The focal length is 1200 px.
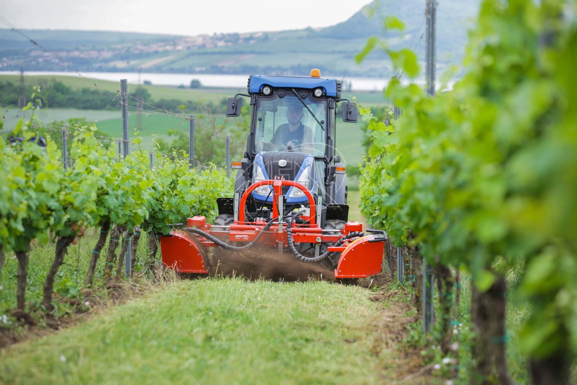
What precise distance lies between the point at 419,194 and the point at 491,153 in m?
2.17

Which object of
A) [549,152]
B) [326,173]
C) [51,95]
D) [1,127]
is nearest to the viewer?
[549,152]

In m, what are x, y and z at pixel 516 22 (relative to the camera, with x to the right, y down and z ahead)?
(0.93, -0.70, 4.89)

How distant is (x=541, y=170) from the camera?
381cm

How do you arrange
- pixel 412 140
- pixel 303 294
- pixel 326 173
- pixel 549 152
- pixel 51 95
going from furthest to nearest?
1. pixel 51 95
2. pixel 326 173
3. pixel 303 294
4. pixel 412 140
5. pixel 549 152

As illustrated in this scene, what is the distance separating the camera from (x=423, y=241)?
28.8ft

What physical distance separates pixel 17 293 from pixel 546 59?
6434 mm

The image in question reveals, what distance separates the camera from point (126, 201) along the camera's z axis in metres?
12.4

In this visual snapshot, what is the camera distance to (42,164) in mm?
9937

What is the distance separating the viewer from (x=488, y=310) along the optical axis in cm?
672

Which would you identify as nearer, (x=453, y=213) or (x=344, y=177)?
(x=453, y=213)

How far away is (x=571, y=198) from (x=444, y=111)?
281 cm

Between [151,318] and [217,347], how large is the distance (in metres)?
1.35

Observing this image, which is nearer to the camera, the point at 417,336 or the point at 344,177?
the point at 417,336

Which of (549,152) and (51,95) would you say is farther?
(51,95)

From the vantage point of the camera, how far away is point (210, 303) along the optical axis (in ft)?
37.1

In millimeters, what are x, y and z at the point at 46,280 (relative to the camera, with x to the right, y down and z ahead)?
(-2130, 771, 10523)

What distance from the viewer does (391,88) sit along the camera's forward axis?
6.93 metres

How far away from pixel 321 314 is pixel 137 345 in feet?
9.32

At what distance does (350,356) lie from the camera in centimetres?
877

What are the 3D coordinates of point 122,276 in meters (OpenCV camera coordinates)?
(-2.00, 1.01, 14.37)

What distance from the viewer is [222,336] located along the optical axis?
942 cm

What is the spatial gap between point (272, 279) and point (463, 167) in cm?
1014
